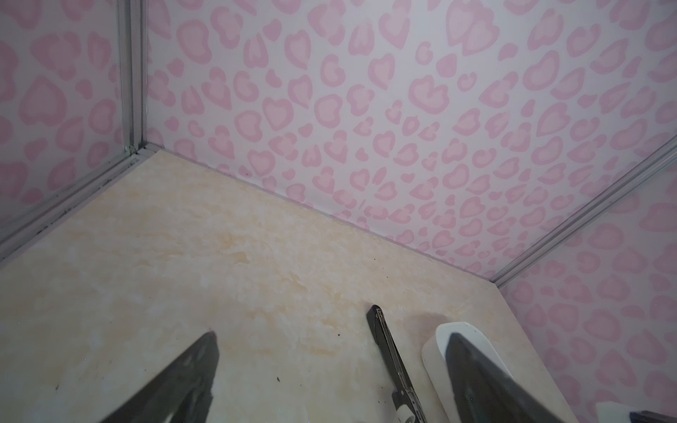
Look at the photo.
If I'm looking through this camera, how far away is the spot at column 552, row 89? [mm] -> The spot at column 552, row 89 sits about 533 mm away.
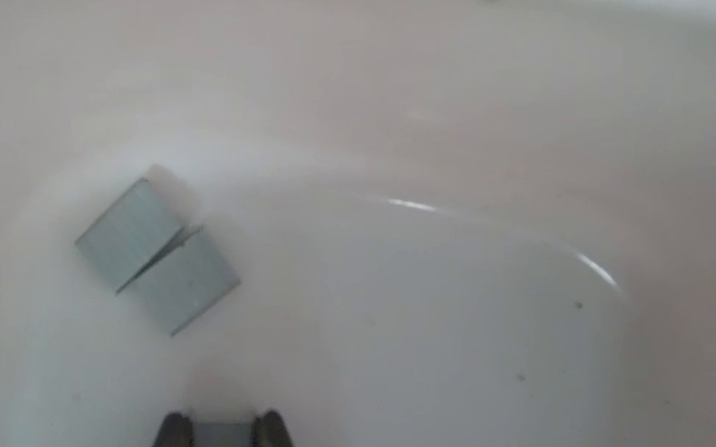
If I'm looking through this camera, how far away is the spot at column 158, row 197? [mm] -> The spot at column 158, row 197 sits about 96 mm away.
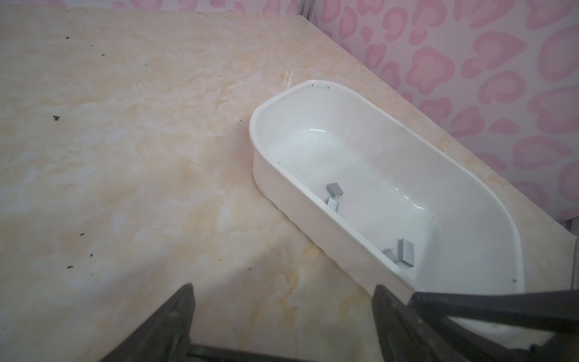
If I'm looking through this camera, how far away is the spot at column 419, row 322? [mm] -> The spot at column 419, row 322 sits about 68 mm away.
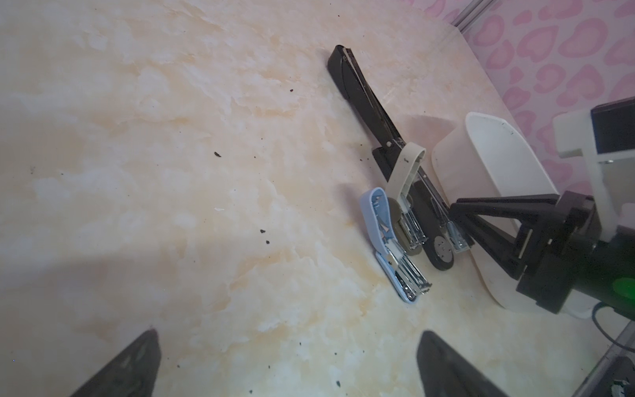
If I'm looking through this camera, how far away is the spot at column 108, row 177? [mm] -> The spot at column 108, row 177 sits about 168 mm away.
